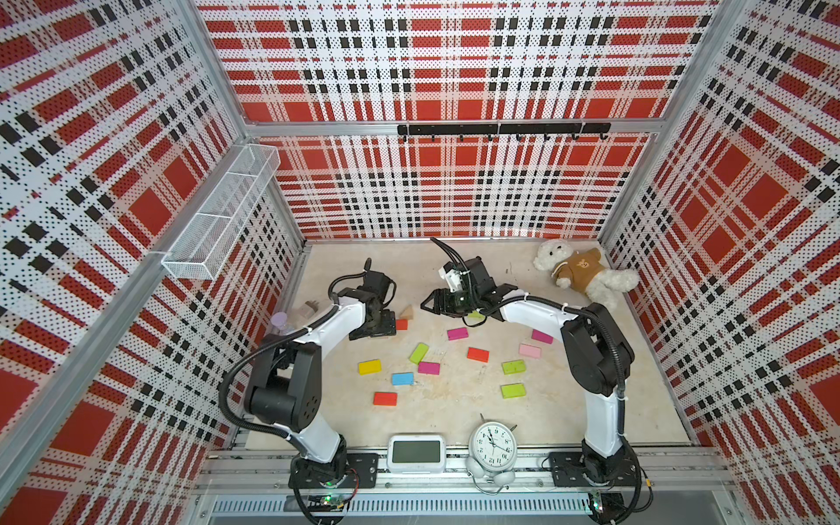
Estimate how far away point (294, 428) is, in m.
0.472
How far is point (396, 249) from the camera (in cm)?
123.4
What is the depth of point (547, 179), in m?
1.090
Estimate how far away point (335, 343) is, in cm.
57.0
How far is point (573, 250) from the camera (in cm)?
108.1
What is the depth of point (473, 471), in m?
0.716
